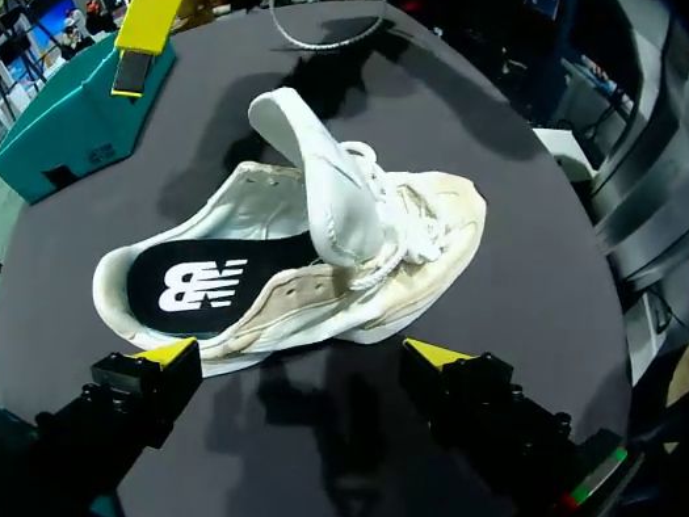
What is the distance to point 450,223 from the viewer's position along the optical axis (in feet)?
0.60

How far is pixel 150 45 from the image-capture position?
0.09 metres

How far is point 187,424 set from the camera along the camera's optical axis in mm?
176

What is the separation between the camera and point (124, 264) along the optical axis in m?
0.12

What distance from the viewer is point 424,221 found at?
0.16m

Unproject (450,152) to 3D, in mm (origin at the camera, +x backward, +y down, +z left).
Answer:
(-293, -121, -127)

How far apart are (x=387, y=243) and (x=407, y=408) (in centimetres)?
13.6

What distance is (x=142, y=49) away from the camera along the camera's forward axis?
3.56 inches

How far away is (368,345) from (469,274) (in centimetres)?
11.0

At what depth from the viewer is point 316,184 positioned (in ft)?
0.24

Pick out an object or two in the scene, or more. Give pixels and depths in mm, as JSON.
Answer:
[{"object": "black insole", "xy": [210, 282], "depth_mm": 155}]

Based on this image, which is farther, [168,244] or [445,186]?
[445,186]

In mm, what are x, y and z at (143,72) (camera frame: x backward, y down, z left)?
(-104, -110, 116)

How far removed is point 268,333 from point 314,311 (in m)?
0.03

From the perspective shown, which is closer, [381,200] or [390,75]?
[381,200]

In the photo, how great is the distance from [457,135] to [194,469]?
45.1 centimetres

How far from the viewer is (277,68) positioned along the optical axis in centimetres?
37.1

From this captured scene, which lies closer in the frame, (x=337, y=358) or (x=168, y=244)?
(x=168, y=244)
